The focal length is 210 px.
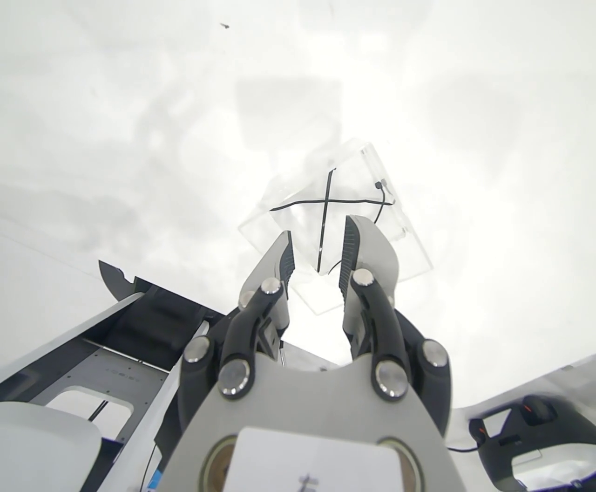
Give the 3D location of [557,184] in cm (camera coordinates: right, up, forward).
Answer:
(17.1, 3.2, 14.7)

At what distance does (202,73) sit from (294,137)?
6.6 centimetres

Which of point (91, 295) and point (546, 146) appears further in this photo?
point (91, 295)

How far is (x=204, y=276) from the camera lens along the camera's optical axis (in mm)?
212

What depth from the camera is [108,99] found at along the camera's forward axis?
0.139 metres

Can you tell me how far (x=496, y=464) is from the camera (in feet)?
4.482

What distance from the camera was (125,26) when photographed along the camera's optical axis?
0.120 meters

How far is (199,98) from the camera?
135 mm

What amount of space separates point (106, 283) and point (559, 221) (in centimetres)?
104.9

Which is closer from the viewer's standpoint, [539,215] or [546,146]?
[546,146]

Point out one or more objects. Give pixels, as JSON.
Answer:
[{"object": "clear tray", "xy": [373, 156]}]

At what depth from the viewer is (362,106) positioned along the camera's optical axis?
0.132 m

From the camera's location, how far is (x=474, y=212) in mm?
161

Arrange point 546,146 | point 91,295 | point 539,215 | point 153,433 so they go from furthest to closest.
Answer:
point 91,295, point 153,433, point 539,215, point 546,146

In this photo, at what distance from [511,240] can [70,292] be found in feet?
6.327

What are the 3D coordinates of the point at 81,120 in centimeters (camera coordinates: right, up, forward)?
(-16.5, 7.7, 14.6)

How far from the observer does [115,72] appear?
13.1 cm

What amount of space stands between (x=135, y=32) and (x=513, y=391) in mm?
2276
